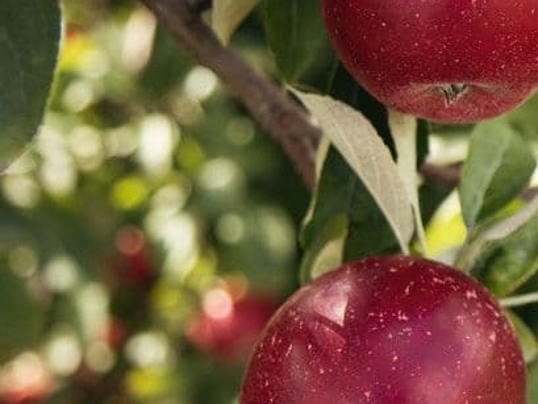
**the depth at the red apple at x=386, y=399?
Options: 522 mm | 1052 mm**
522 mm

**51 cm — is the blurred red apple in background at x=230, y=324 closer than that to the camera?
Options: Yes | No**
No

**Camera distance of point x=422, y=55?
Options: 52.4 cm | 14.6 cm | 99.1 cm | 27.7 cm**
52.4 cm

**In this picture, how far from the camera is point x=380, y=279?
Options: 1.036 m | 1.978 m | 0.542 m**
0.542 m

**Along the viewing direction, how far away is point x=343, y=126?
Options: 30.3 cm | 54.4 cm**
54.4 cm

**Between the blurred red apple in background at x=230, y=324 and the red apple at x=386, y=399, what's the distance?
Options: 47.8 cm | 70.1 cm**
70.1 cm

